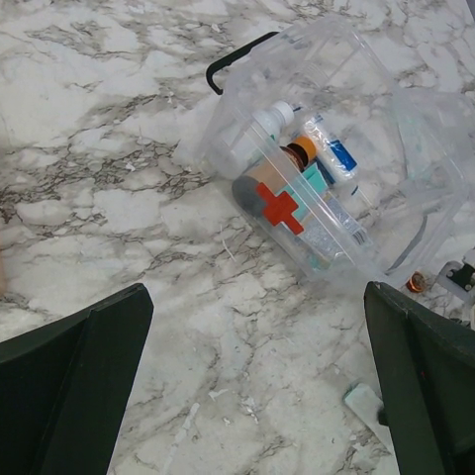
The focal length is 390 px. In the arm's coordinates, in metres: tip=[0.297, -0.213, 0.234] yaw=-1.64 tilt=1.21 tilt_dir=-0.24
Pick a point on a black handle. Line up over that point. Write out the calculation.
Black handle: pixel (225, 61)
Where the gripper would land: (162, 331)
Offset right in the image ≈ 0.021 m
Offset up in the image ≈ 0.226 m
Image right, in the arm's axes = (cos(yaw), sin(yaw)) = (cos(-1.64), sin(-1.64)) = (-0.069, -0.998)
Image up, in the arm's axes = (-sin(yaw), cos(yaw)) = (0.998, -0.069)
Move = offset right * image right + offset up * image up = 0.021 * (-0.069, -0.998) + 0.226 * (0.998, -0.069) = (0.224, -0.037) m
New position = tip + move = (0.297, -0.213) + (0.224, -0.037) = (0.521, -0.250) m
Length of the move = sqrt(0.224^2 + (-0.037)^2) = 0.227 m
Lined up before the move (within 0.02 m)? 0.227 >= 0.02, so no
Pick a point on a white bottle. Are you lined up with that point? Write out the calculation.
White bottle: pixel (273, 119)
Where the gripper would land: (162, 331)
Offset right in the image ≈ 0.086 m
Offset up in the image ≈ 0.209 m
Image right, in the arm's axes = (cos(yaw), sin(yaw)) = (cos(-1.64), sin(-1.64)) = (-0.069, -0.998)
Image up, in the arm's axes = (-sin(yaw), cos(yaw)) = (0.998, -0.069)
Move = offset right * image right + offset up * image up = 0.086 * (-0.069, -0.998) + 0.209 * (0.998, -0.069) = (0.203, -0.100) m
New position = tip + move = (0.297, -0.213) + (0.203, -0.100) = (0.500, -0.313) m
Length of the move = sqrt(0.203^2 + (-0.100)^2) = 0.226 m
Lined up (within 0.02 m)? 0.226 >= 0.02, so no
